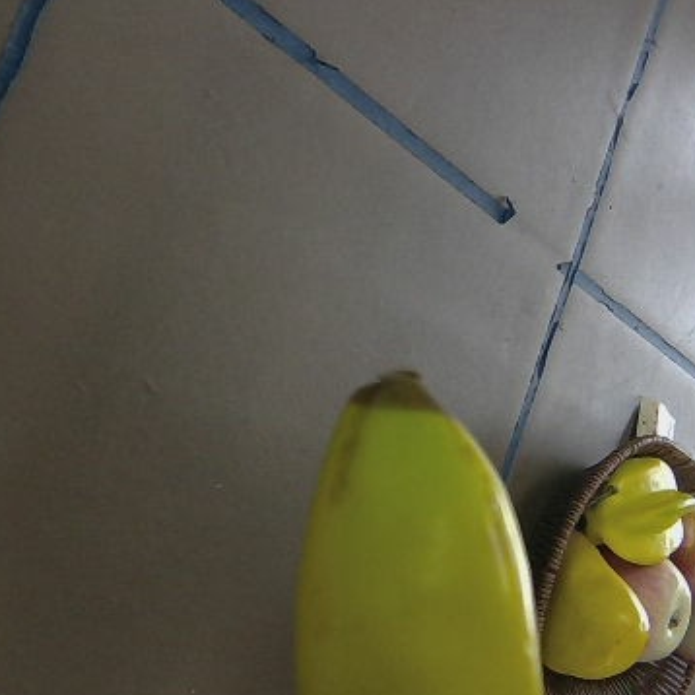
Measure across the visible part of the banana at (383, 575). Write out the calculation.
Real size: about 3.2 cm
Edges: (300, 580), (527, 568)
Apparent size = sqrt((527 - 300)^2 + (580 - 568)^2) = 227 px
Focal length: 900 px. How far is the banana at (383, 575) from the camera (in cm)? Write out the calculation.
Distance from the camera = focal length * real size / apparent size = 900 * 3.2 / 227 = 12.7 cm
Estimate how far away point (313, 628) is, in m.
0.123
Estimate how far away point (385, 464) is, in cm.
12.8
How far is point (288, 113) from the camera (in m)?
0.410
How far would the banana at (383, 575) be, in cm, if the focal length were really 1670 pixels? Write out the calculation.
Distance from the camera = focal length * real size / apparent size = 1670 * 3.2 / 227 = 23.5 cm
